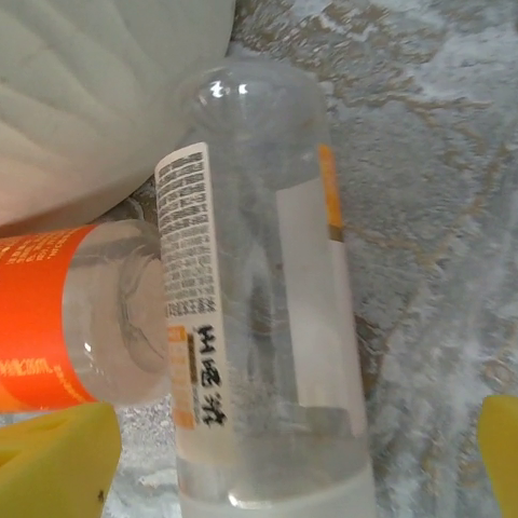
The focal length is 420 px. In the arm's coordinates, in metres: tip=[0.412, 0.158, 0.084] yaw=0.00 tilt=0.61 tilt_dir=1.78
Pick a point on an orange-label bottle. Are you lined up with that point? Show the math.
Orange-label bottle: pixel (8, 360)
Spot straight below the gripper: (309, 402)
Gap right in the picture ≈ -0.078 m
Gap up in the picture ≈ 0.012 m
Picture right, in the arm's axes = (cos(yaw), sin(yaw)) = (cos(0.00), sin(0.00)) = (1.000, 0.000)
Picture up, in the arm's axes = (-sin(yaw), cos(yaw)) = (0.000, 1.000)
Move = gap right × picture right + gap up × picture up = -0.078 × (1.000, 0.000) + 0.012 × (0.000, 1.000) = (-0.078, 0.012) m
Target = tip + move = (0.412, 0.158) + (-0.078, 0.012) = (0.334, 0.170) m
Length of the move = √((-0.078)² + 0.012²) = 0.079 m
Lined up (within 0.02 m)? 0.079 ≥ 0.02, so no
